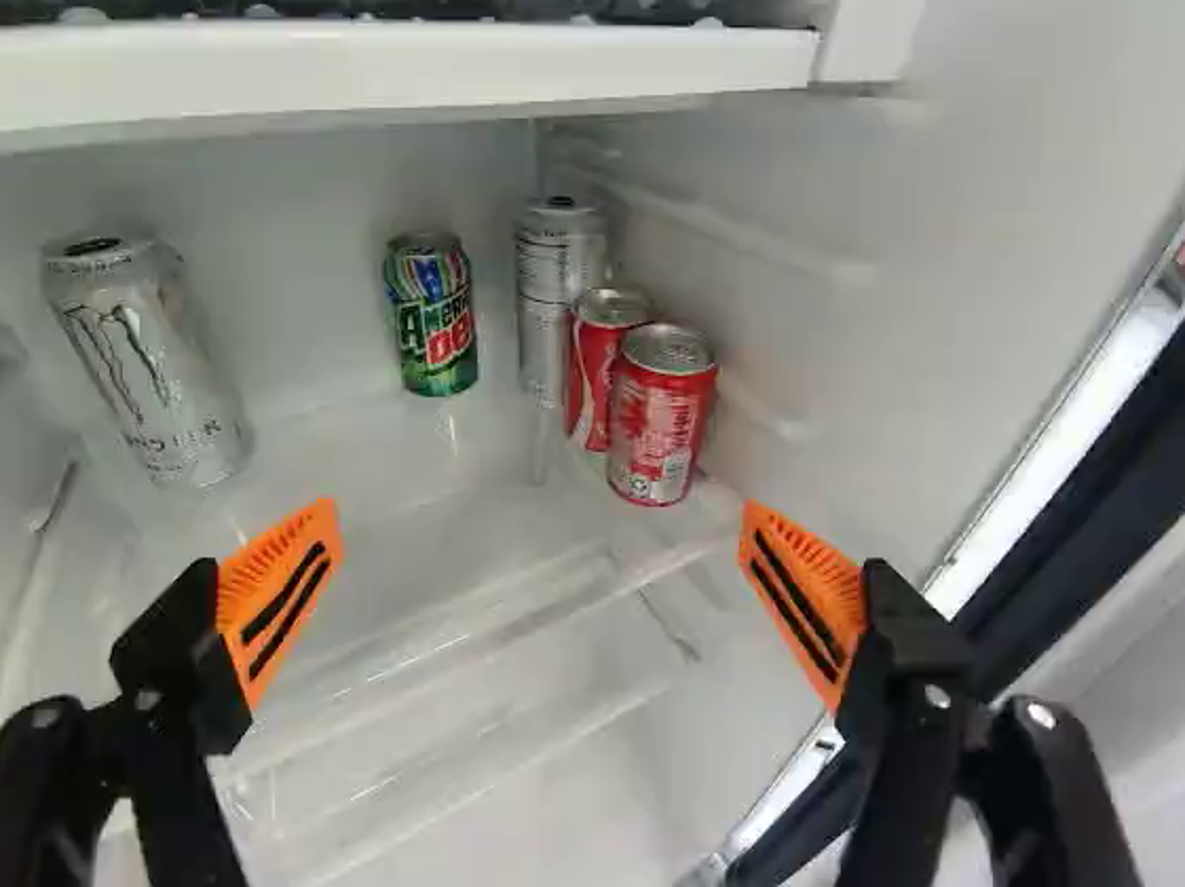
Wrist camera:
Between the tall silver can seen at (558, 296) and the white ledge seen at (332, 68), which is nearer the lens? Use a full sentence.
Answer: Comparing the white ledge seen at (332, 68) with the tall silver can seen at (558, 296), the nearer to the camera is the white ledge.
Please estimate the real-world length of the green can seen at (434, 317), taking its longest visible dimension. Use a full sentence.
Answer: The real-world length of the green can seen at (434, 317) comes to approximately 12.7 centimeters.
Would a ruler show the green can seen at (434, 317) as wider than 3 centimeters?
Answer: Yes
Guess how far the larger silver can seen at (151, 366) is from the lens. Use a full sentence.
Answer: From the lens, the larger silver can seen at (151, 366) is about 27.6 centimeters away.
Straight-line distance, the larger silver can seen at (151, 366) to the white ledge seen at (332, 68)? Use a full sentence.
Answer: Going straight from the larger silver can seen at (151, 366) to the white ledge seen at (332, 68) covers 24.7 centimeters.
